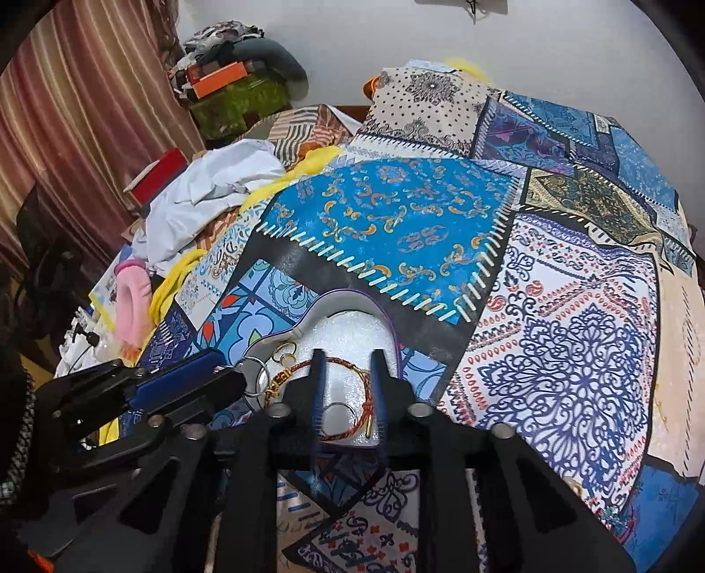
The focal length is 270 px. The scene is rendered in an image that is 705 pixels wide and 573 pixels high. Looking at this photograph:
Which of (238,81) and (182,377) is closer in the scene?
(182,377)

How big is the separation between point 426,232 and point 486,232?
55mm

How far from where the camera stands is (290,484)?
0.135 meters

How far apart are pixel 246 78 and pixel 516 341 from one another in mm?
1567

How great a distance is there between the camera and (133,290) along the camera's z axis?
0.472 meters

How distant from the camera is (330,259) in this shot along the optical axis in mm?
222

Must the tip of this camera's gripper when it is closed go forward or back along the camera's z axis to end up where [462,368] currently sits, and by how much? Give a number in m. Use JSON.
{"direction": "forward", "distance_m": 0.035}

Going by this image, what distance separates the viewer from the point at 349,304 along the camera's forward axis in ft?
0.590

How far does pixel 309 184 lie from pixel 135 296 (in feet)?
1.570

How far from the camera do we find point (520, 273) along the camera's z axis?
0.187 m

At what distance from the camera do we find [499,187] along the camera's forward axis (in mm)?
274

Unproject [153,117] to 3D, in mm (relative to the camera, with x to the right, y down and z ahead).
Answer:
(-1115, -1028, 1055)

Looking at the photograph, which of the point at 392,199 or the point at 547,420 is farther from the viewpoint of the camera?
the point at 392,199

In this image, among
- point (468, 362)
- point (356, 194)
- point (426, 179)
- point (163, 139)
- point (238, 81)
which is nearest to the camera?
point (468, 362)

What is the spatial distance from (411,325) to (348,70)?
5.023ft

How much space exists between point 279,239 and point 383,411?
0.652ft

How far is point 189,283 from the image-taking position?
1.009ft

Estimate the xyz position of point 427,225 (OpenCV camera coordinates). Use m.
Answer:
(0.074, -0.059, 0.229)

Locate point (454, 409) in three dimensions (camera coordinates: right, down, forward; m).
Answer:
(0.069, 0.073, 0.148)

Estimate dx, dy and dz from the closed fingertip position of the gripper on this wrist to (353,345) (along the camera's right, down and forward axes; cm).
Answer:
(0.5, -0.3, 3.7)

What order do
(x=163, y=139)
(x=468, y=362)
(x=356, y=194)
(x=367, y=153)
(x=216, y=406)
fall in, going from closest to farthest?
(x=216, y=406)
(x=468, y=362)
(x=356, y=194)
(x=367, y=153)
(x=163, y=139)

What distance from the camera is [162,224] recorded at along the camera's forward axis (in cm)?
58.3

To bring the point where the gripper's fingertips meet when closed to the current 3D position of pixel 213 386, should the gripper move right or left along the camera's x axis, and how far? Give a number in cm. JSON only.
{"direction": "left", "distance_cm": 6.0}

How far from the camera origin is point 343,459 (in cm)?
14.5

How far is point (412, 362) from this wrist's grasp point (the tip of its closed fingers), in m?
0.065

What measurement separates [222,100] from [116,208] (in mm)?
851

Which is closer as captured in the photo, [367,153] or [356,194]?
[356,194]
